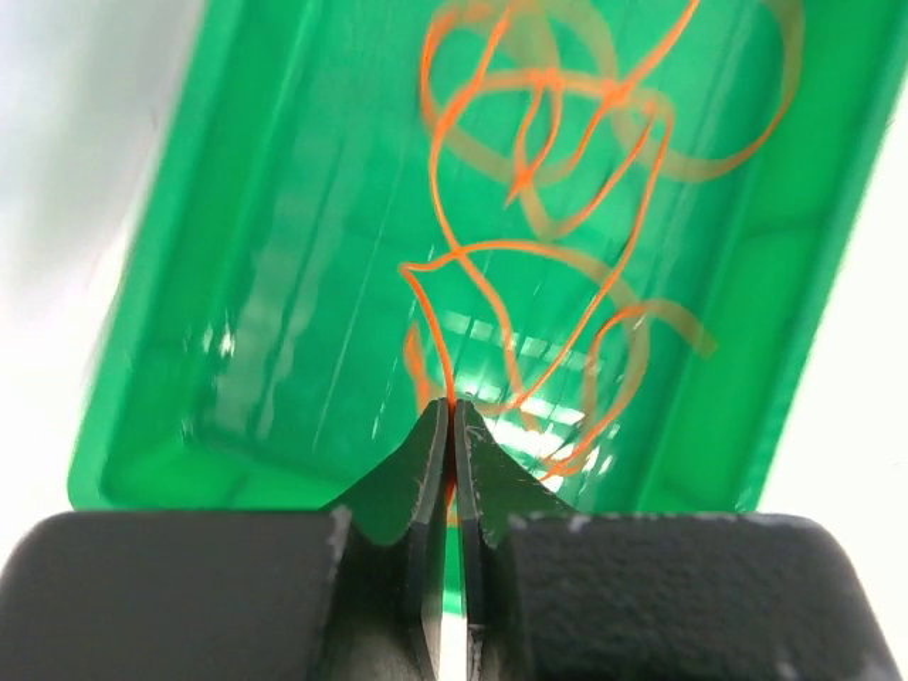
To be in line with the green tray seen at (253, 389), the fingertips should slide 91 millimeters to the left.
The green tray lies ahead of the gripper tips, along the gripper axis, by 63 millimeters.
